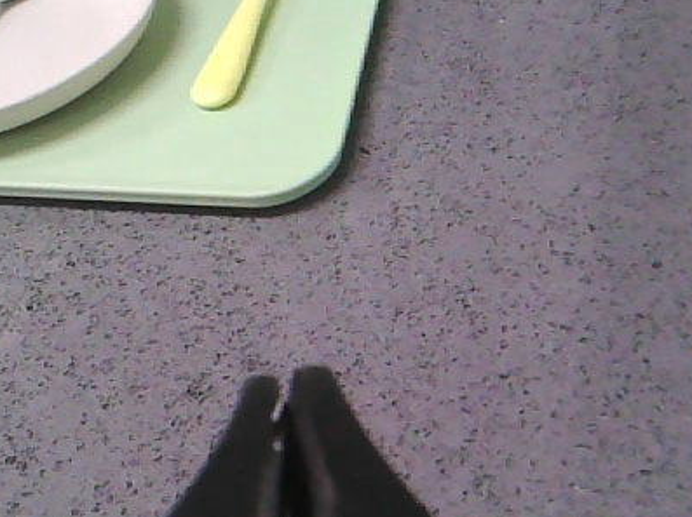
In the actual world, the spot at pixel (20,206) is how far from the spot at pixel (389,343)? Report lengths in centimetres. Tell me briefly.
Approximately 18 cm.
In the actual world, the spot at pixel (60,483) is how far from the spot at pixel (94,371)? Report lengths in centimetres. Tell me briefly.
Approximately 4 cm.
In the actual world, the spot at pixel (129,187) is how far from the spot at pixel (297,274)? Report lengths in centimetres. Tell me briefly.
Approximately 8 cm.
